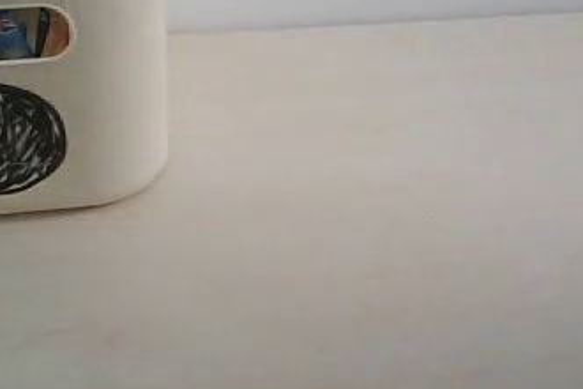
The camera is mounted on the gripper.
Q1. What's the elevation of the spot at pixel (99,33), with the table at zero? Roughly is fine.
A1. About 4 inches

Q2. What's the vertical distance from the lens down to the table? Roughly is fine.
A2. About 10 inches

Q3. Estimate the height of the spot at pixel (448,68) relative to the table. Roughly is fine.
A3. About 0 inches

